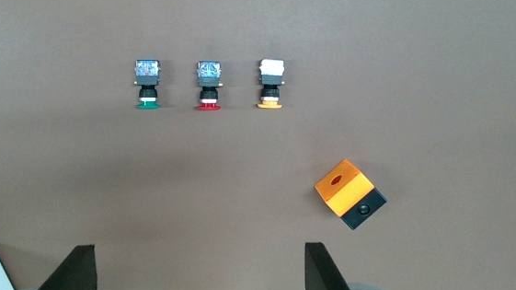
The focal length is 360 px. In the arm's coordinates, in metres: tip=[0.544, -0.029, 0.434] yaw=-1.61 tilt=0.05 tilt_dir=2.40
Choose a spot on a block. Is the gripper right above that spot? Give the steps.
Block: at (347, 191)
Going straight down, the gripper lands at: (223, 115)
Gap right in the picture ≈ 0.189 m
Gap up in the picture ≈ -0.112 m
Picture right, in the arm's axes = (cos(yaw), sin(yaw)) = (cos(-1.61), sin(-1.61)) = (-0.039, -0.999)
Picture up, in the arm's axes = (-sin(yaw), cos(yaw)) = (0.999, -0.039)
Move = gap right * picture right + gap up * picture up = 0.189 * (-0.039, -0.999) + (-0.112) * (0.999, -0.039) = (-0.119, -0.184) m
Target = tip + move = (0.544, -0.029) + (-0.119, -0.184) = (0.425, -0.213) m
Distance to move = sqrt((-0.119)^2 + (-0.184)^2) = 0.219 m
Lined up (within 0.02 m)? 0.219 >= 0.02, so no
